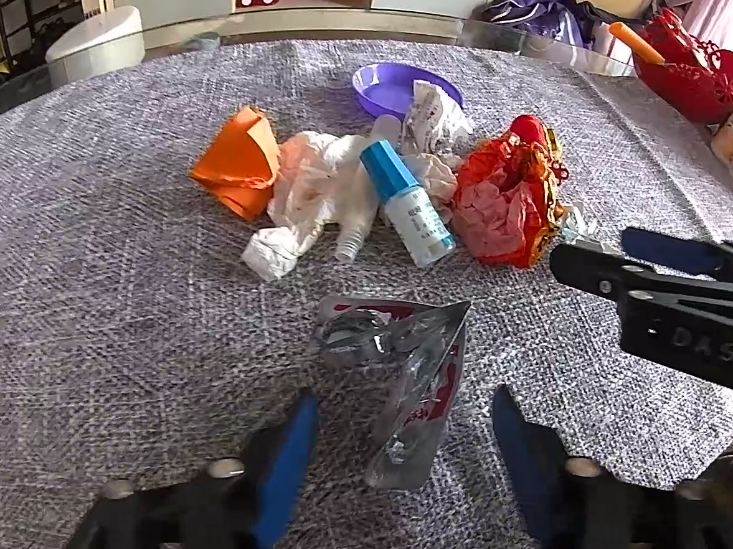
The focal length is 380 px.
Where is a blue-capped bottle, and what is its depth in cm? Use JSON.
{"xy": [408, 205], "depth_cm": 15.3}
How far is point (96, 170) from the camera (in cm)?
16.1
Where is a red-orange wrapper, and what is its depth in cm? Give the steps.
Position in the image: (501, 202)
Opposite edges: (463, 161), (562, 225)
Apparent span = √((562 - 463)² + (225 - 161)²) = 118 px
Physical span ≈ 5.6 cm
Distance = focal length · physical span / apparent span = 380 · 5.6 / 118 = 18.0 cm
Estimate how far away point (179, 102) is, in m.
0.203
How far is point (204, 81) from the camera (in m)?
0.218
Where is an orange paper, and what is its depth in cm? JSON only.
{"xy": [236, 165], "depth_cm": 14.0}
